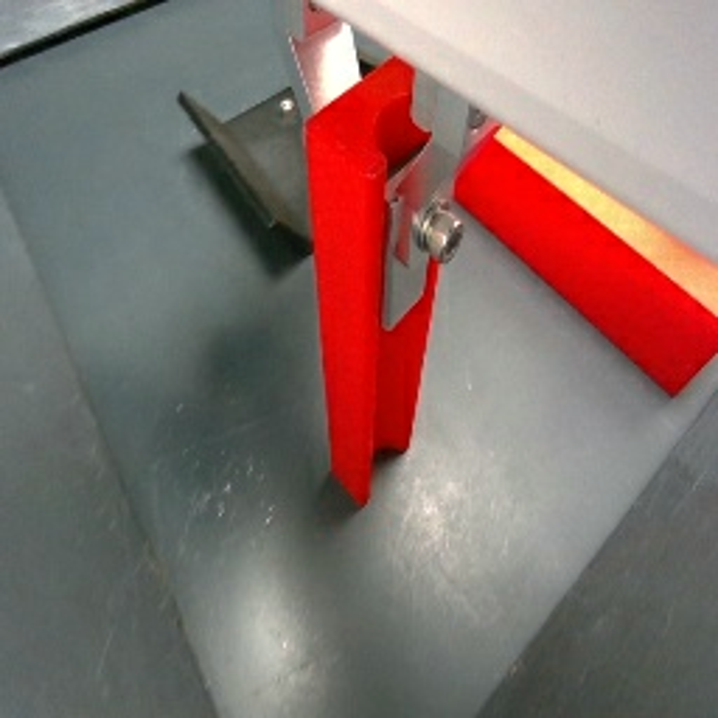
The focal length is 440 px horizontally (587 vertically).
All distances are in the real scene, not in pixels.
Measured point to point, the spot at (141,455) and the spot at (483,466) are 180 millimetres apart.
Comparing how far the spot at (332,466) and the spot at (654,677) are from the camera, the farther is the spot at (332,466).
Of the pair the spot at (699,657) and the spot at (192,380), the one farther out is the spot at (192,380).
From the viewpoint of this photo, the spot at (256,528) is 215 millimetres away.
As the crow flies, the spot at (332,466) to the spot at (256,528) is 44 millimetres.
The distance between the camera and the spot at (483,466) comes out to 231 millimetres.
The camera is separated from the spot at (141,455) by 229 millimetres.
